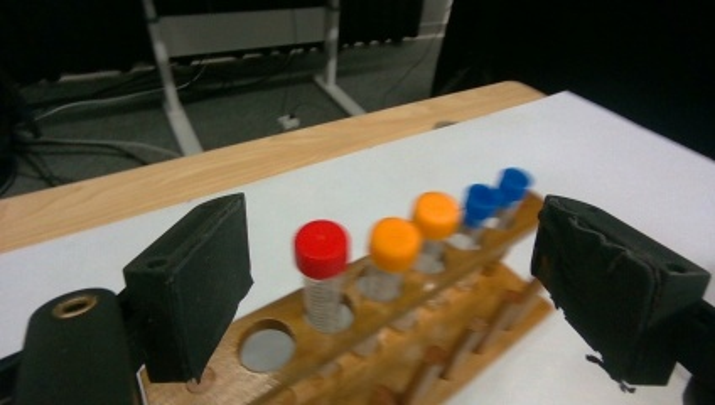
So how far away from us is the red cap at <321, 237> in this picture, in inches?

Roughly 5.2in.

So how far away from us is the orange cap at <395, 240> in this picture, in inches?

Roughly 5.7in.

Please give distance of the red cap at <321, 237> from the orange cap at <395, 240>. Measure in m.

I get 0.030m.

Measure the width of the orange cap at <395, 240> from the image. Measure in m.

Around 0.020m, I'd say.

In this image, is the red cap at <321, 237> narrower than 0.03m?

Yes

